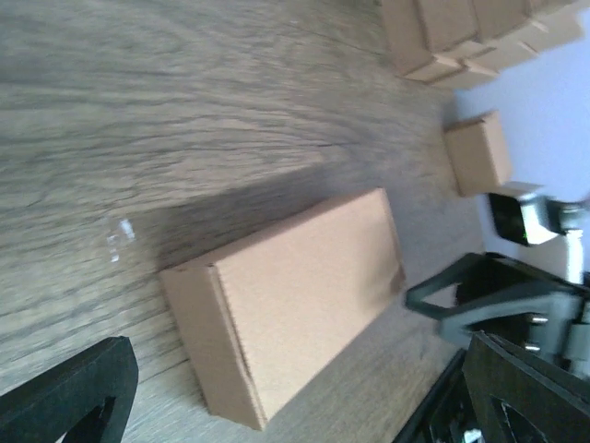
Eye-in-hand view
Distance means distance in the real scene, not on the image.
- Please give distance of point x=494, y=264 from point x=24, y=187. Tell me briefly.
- About 319 mm apart.
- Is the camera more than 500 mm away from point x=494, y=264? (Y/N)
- N
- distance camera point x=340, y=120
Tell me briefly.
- About 366 mm from the camera.
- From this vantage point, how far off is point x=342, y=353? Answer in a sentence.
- I'd say 320 mm.
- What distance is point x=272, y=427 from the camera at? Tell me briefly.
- Looks like 253 mm.
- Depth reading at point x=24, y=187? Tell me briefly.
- Roughly 167 mm from the viewpoint.
